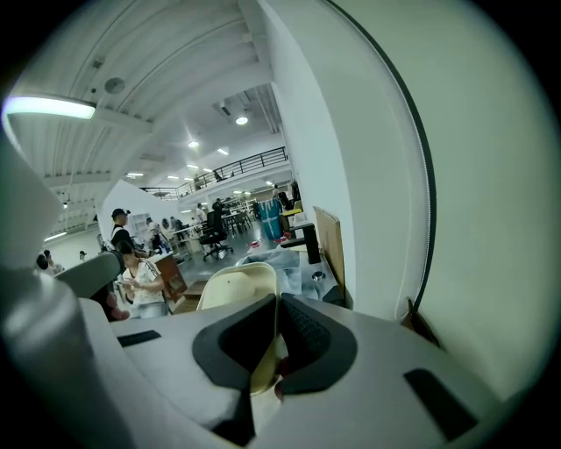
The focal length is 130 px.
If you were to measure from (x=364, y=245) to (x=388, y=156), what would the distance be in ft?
0.715

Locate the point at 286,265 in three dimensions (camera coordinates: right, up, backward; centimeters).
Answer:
(2.7, -25.5, -82.1)

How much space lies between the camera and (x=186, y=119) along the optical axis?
148.41 inches

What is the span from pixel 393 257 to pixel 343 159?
0.919 feet

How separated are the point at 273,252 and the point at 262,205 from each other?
7.509 ft

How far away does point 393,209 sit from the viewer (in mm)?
259

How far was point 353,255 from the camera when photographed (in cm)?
30.7

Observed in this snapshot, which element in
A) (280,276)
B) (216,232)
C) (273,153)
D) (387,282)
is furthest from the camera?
(273,153)

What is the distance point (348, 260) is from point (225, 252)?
3183mm

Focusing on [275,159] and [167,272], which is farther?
[275,159]

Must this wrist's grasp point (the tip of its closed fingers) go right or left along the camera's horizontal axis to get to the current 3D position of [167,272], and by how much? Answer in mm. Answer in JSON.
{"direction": "left", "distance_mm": 1799}

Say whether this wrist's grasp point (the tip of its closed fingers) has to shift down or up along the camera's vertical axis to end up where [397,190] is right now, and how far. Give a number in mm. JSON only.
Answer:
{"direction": "up", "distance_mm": 135}

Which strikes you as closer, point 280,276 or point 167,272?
point 280,276

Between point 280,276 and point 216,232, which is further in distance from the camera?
point 216,232

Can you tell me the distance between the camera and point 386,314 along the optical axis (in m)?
0.327

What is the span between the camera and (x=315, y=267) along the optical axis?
533 millimetres

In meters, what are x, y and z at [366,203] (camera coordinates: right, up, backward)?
(0.190, 0.050, -0.264)

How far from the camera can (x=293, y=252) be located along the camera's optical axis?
0.788m

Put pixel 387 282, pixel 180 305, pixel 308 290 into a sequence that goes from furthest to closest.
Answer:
1. pixel 180 305
2. pixel 308 290
3. pixel 387 282

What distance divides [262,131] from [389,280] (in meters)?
7.420

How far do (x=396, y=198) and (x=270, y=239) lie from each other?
9.214 feet

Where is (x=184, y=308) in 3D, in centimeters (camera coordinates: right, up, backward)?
(-139.8, -119.1, -145.5)

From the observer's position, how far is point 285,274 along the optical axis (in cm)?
77.5

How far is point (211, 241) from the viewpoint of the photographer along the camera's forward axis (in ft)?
8.760

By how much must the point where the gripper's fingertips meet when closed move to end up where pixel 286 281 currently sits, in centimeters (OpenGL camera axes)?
(3.0, -25.9, -60.0)

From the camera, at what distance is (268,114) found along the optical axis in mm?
4880

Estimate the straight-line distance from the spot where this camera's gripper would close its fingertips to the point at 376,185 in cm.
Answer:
29.9
